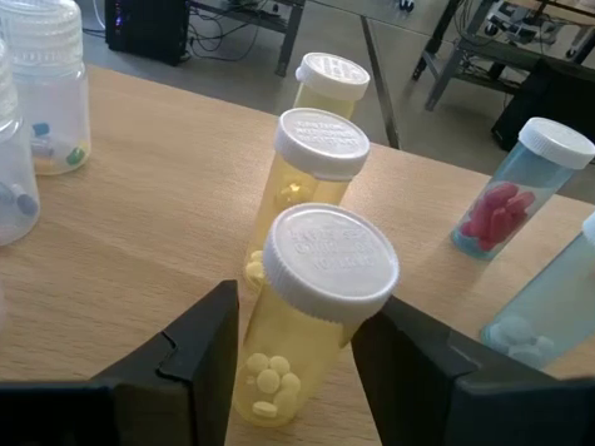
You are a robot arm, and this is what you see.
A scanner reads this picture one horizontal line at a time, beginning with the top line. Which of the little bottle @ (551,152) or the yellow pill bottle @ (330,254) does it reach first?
The little bottle.

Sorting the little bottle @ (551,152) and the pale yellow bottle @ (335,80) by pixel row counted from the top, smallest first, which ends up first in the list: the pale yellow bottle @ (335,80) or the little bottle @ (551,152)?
The pale yellow bottle.

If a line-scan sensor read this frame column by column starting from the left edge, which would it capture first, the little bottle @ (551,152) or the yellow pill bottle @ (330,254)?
The yellow pill bottle.

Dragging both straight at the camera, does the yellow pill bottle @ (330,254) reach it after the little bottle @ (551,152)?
No.

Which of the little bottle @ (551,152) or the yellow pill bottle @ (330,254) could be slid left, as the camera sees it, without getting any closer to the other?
The yellow pill bottle.

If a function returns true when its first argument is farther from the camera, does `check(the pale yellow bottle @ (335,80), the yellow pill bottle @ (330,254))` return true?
Yes.

